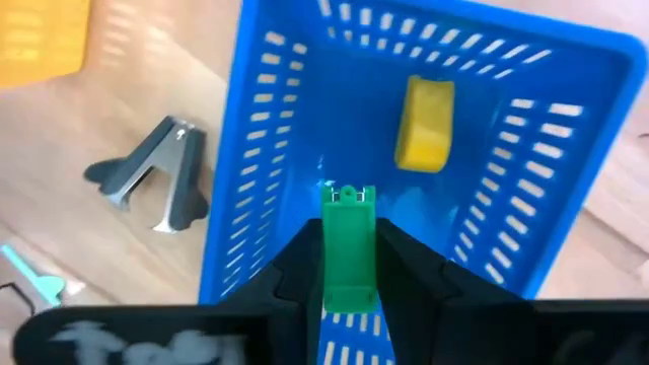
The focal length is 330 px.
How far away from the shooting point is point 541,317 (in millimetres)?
36

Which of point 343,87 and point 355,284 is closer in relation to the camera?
point 355,284

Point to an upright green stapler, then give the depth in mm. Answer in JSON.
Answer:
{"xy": [349, 243], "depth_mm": 96}

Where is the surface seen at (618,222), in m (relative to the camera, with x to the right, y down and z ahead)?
(0.140, 0.019, 0.155)

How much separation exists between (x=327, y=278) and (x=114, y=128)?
15.5cm

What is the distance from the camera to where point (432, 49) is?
12.4cm

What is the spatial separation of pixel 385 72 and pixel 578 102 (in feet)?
0.237

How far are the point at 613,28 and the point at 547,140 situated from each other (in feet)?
0.210

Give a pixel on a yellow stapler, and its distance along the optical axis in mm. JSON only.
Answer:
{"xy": [424, 124], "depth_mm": 128}

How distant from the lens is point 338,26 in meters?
0.125

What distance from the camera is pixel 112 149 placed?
184 millimetres

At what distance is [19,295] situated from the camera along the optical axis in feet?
0.739

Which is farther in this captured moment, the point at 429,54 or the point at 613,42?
the point at 429,54

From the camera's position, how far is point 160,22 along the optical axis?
0.527 ft

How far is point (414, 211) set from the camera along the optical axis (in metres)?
0.164

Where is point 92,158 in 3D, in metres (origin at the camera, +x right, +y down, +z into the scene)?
(-0.132, -0.013, 0.188)

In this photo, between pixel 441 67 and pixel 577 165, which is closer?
pixel 577 165

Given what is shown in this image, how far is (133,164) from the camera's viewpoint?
15.9cm
